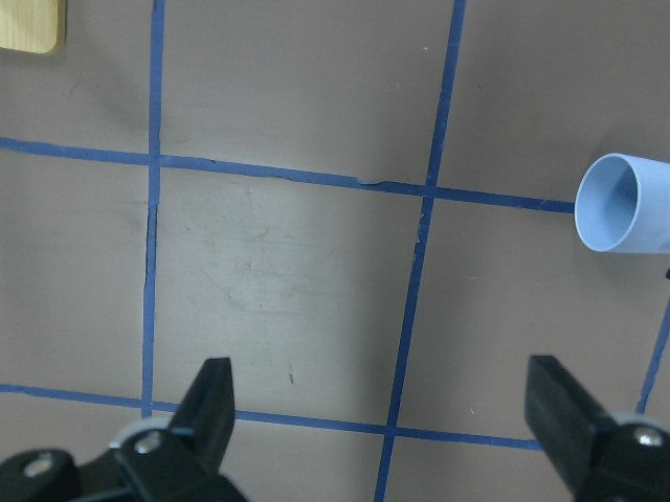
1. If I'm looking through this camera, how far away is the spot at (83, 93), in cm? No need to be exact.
It's about 41 centimetres away.
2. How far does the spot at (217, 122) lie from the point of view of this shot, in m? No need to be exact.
0.41 metres.
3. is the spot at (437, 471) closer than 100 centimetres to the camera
yes
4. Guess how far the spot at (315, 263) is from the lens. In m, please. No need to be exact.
0.44 metres, roughly.
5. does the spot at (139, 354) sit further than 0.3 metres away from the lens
yes
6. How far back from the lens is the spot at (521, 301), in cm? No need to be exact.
45 centimetres from the camera.
